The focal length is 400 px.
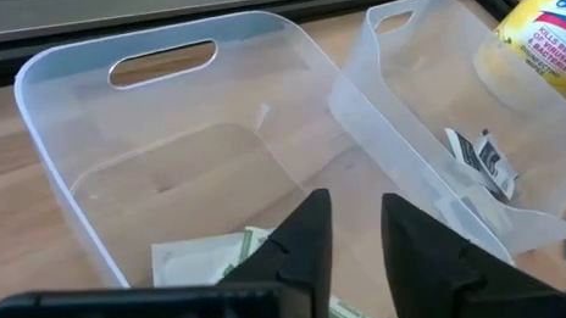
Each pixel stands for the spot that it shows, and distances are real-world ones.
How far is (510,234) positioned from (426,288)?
0.230m

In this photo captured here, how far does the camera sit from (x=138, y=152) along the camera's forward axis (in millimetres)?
235

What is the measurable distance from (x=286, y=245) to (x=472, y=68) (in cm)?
33.1

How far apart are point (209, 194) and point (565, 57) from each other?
14.19 inches

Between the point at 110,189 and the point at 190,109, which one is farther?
the point at 190,109

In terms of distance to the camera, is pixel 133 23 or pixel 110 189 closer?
pixel 110 189

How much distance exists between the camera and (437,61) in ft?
1.199

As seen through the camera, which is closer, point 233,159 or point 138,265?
point 138,265

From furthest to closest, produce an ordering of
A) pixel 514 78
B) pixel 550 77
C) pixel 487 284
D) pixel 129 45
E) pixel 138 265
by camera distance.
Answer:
pixel 550 77
pixel 514 78
pixel 138 265
pixel 129 45
pixel 487 284

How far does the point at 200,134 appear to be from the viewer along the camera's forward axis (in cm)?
25.6

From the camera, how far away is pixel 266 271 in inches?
2.59

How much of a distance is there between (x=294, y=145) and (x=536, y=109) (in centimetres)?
21.1

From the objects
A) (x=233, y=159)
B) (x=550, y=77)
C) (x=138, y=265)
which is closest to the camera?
(x=138, y=265)

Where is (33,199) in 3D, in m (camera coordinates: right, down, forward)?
(-0.119, 0.019, 0.203)

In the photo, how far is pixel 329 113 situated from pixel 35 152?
0.627ft

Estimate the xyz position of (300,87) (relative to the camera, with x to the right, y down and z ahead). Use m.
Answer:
(0.015, -0.058, 0.315)

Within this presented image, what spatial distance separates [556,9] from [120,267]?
414mm

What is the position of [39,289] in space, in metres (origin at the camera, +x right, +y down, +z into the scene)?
(-0.104, 0.056, 0.184)

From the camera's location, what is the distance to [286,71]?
12.60 inches

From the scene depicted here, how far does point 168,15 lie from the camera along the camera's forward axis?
0.283 metres

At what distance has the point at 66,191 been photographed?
155mm

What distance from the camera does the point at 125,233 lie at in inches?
8.17

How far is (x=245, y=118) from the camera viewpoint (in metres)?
0.277
